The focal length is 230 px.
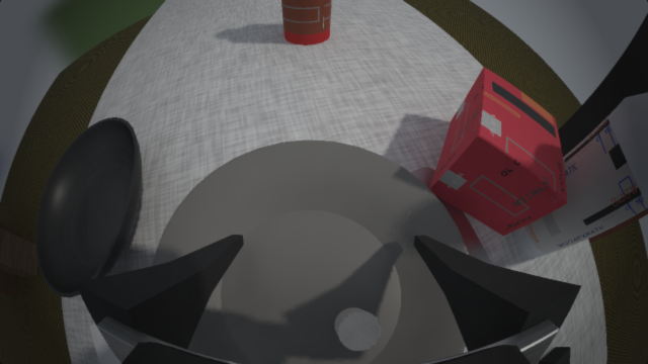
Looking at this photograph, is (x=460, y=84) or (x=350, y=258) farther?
(x=460, y=84)

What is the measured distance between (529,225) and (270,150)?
199 mm

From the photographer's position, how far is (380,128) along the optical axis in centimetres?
18.3

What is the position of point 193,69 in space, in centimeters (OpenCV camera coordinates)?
(-15.6, -13.5, 22.3)

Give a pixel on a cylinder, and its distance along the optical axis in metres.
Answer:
[357, 329], 0.092 metres

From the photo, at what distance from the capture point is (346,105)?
0.635 ft

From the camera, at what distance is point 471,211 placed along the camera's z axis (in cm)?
14.4

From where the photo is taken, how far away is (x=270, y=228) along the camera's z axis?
13.9cm

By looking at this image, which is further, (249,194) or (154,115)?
(154,115)

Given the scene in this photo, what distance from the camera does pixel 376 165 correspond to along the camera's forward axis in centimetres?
14.2

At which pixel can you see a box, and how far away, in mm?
[501, 158], 97 mm

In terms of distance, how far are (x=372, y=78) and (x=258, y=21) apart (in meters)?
0.21

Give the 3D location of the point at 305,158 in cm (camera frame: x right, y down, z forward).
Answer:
(-1.2, -1.5, 14.6)

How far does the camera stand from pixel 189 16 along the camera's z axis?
31.5 cm

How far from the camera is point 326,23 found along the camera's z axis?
22.5 cm

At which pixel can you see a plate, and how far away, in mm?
[317, 256], 132 mm

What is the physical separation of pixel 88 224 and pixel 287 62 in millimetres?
260

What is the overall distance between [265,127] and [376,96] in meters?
0.10

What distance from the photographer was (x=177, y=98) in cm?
19.9
